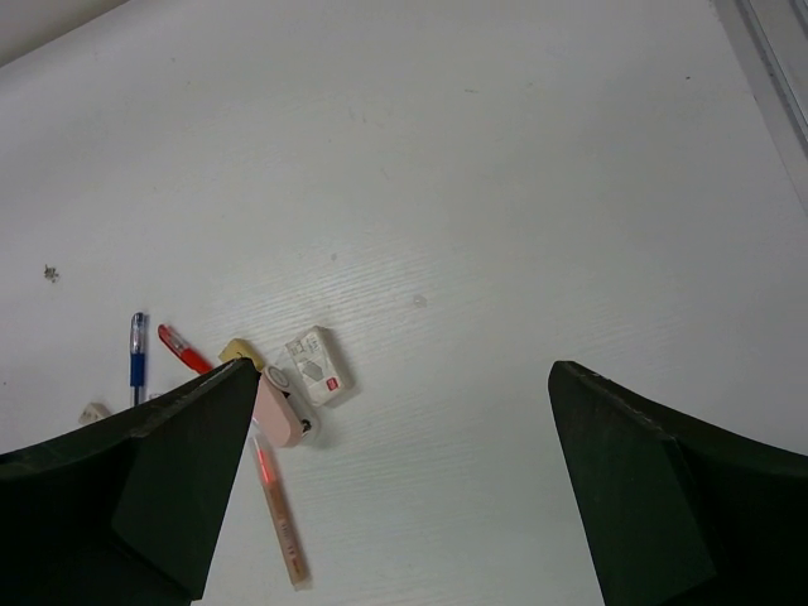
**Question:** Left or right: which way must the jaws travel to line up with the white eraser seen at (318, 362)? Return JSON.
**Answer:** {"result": "left"}

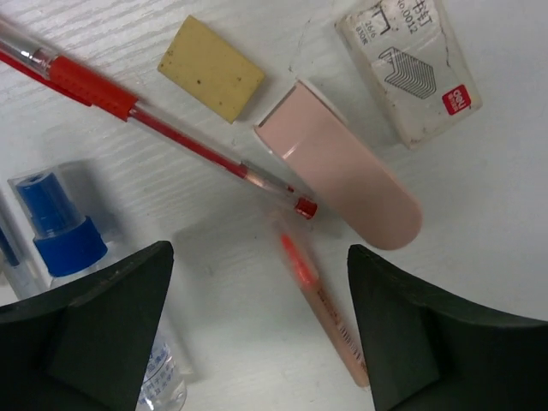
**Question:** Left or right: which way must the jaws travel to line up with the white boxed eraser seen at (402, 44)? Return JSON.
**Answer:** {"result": "right"}

